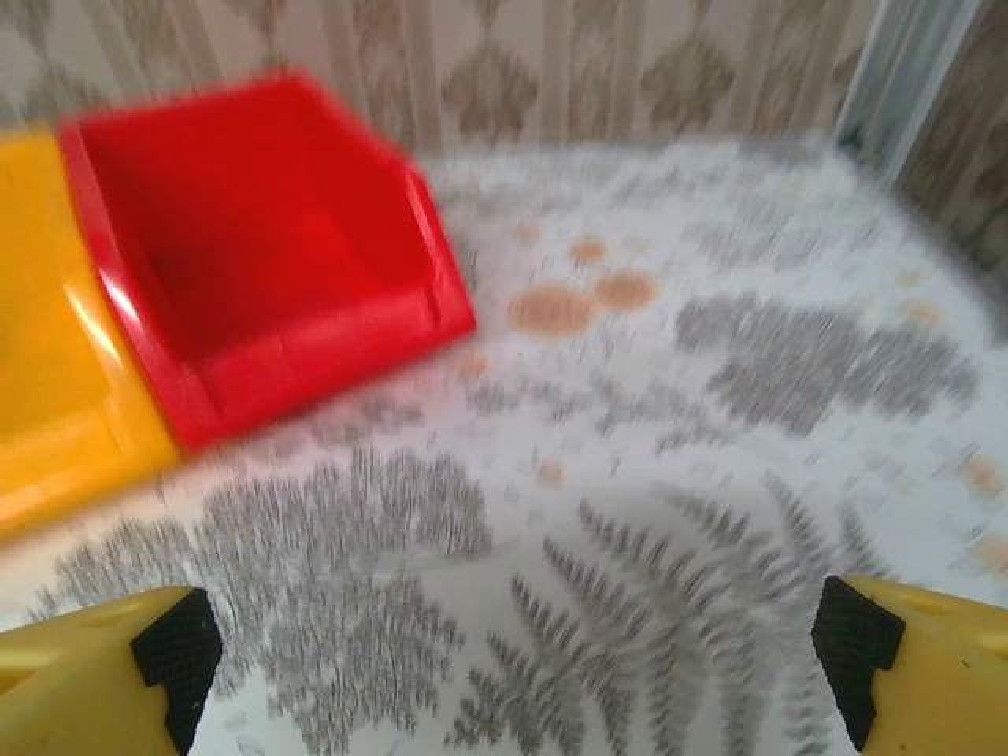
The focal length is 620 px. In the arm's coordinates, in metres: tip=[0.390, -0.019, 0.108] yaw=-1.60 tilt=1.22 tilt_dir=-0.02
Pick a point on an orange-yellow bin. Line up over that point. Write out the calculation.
Orange-yellow bin: pixel (48, 378)
Going straight down, the gripper lands: below the picture
Offset right in the picture ≈ -0.211 m
Offset up in the picture ≈ 0.155 m
Picture right, in the arm's axes = (cos(yaw), sin(yaw)) = (cos(-1.60), sin(-1.60)) = (-0.029, -1.000)
Picture up, in the arm's axes = (-sin(yaw), cos(yaw)) = (1.000, -0.029)
Move = offset right × picture right + offset up × picture up = -0.211 × (-0.029, -1.000) + 0.155 × (1.000, -0.029) = (0.161, 0.207) m
Goal = tip + move = (0.390, -0.019) + (0.161, 0.207) = (0.551, 0.188) m
Length of the move = √(0.161² + 0.207²) = 0.262 m
Lined up before moving (within 0.02 m)? 0.262 ≥ 0.02, so no
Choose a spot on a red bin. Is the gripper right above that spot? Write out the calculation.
Red bin: pixel (270, 235)
Going straight down, the gripper lands: below the picture
Offset right in the picture ≈ -0.138 m
Offset up in the picture ≈ 0.265 m
Picture right, in the arm's axes = (cos(yaw), sin(yaw)) = (cos(-1.60), sin(-1.60)) = (-0.029, -1.000)
Picture up, in the arm's axes = (-sin(yaw), cos(yaw)) = (1.000, -0.029)
Move = offset right × picture right + offset up × picture up = -0.138 × (-0.029, -1.000) + 0.265 × (1.000, -0.029) = (0.269, 0.130) m
Goal = tip + move = (0.390, -0.019) + (0.269, 0.130) = (0.659, 0.111) m
Length of the move = √(0.269² + 0.130²) = 0.299 m
Lined up (within 0.02 m)? 0.299 ≥ 0.02, so no
